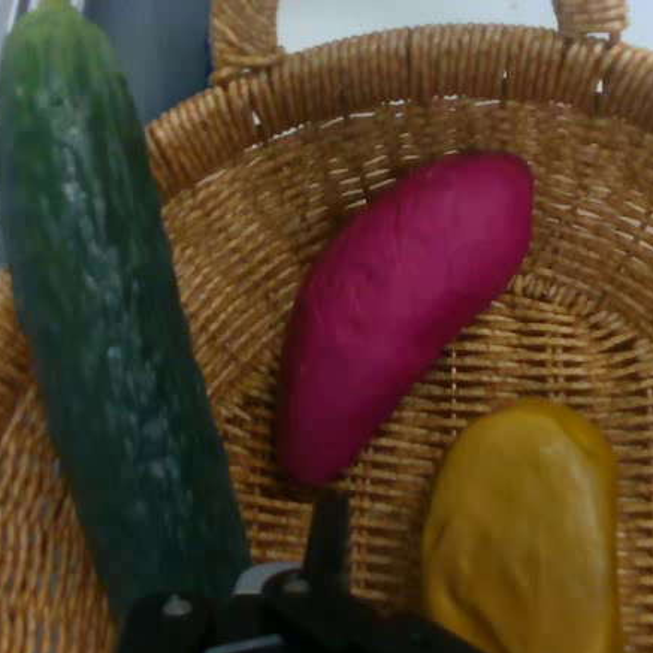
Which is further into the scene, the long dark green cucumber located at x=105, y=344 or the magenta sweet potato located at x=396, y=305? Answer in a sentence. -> Of the pair the long dark green cucumber located at x=105, y=344 and the magenta sweet potato located at x=396, y=305, the one farther out is the magenta sweet potato.
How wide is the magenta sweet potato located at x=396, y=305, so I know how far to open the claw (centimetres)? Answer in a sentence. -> The magenta sweet potato located at x=396, y=305 is approximately 4.5 cm in width.
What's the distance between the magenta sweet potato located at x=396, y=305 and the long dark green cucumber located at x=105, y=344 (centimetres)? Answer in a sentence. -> The direct distance between the magenta sweet potato located at x=396, y=305 and the long dark green cucumber located at x=105, y=344 works out to 7.9 cm.
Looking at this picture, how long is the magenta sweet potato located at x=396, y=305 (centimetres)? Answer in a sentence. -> From one end to the other, the magenta sweet potato located at x=396, y=305 is roughly 10.4 cm.
